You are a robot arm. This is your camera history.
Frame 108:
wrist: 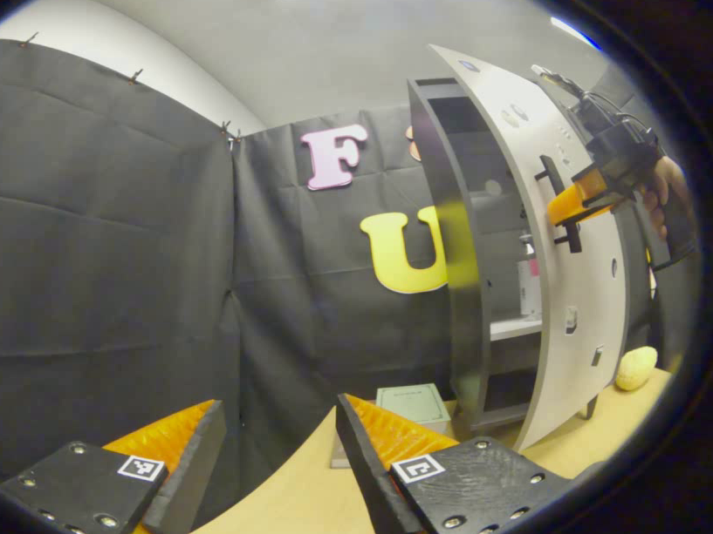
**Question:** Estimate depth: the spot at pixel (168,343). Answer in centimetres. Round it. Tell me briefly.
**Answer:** Estimated at 65 centimeters.

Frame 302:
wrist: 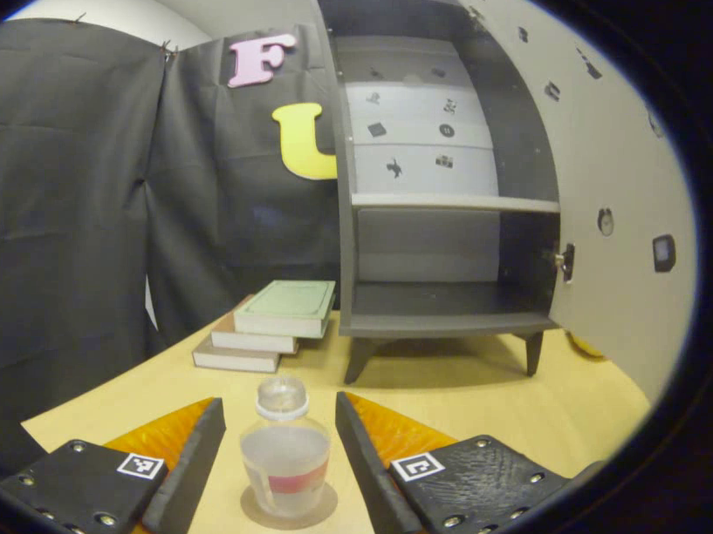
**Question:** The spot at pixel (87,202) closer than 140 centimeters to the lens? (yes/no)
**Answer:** Yes.

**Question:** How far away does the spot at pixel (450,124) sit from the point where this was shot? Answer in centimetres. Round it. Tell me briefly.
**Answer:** Somewhere near 63 centimeters.

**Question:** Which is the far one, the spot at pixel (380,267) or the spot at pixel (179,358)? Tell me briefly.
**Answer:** Farther: the spot at pixel (380,267)

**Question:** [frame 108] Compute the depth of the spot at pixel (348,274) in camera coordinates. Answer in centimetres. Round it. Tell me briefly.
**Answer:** Its depth is about 100 centimeters.

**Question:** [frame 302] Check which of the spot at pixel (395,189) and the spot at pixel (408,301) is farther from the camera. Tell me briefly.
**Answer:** The spot at pixel (395,189) is farther.

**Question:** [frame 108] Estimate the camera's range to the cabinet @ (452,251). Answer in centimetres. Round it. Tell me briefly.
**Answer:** The cabinet @ (452,251) sits about 69 centimeters away.

